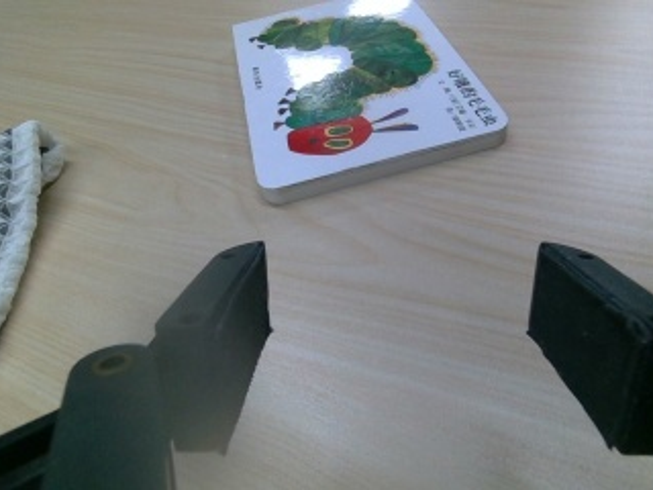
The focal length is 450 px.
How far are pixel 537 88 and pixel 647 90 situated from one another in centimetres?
5.6

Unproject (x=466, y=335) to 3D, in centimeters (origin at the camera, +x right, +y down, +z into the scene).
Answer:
(5.1, 3.3, 15.7)

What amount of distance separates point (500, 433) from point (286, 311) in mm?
89

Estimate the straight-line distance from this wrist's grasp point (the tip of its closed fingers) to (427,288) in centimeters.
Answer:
6.6

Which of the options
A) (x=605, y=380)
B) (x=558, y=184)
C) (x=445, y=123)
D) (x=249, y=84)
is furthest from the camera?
(x=249, y=84)

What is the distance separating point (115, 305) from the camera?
196 mm

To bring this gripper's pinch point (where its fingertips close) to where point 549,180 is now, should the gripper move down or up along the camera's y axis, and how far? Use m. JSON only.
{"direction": "up", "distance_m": 0.036}

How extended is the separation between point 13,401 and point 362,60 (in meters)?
0.237

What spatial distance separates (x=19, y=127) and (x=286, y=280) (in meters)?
0.179

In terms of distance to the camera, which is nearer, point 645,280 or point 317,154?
point 645,280

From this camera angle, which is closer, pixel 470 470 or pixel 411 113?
pixel 470 470

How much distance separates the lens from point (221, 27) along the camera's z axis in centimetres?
36.2

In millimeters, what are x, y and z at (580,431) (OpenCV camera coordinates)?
(78, 57, 130)

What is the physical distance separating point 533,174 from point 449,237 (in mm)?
55

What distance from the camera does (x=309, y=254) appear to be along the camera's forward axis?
0.194 m

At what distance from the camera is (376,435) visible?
141 millimetres

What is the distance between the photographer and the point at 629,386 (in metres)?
0.066

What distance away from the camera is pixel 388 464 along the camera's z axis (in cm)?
13.5

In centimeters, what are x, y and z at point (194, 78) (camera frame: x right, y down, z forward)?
(-9.1, -11.5, 31.4)

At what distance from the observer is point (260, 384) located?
0.160 meters

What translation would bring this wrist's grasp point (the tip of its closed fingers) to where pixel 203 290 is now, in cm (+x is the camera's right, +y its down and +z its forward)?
(-4.0, 0.2, -2.9)

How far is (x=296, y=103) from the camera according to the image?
0.249m

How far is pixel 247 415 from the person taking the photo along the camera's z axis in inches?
6.05

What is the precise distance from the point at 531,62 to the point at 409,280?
0.175 m

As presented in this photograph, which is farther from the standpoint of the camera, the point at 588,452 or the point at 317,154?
the point at 317,154

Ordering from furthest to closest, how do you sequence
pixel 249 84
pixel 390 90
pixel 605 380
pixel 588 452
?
pixel 249 84, pixel 390 90, pixel 588 452, pixel 605 380

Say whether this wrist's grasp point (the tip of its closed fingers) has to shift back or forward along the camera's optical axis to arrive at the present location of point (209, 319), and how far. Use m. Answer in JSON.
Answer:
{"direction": "back", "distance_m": 0.038}
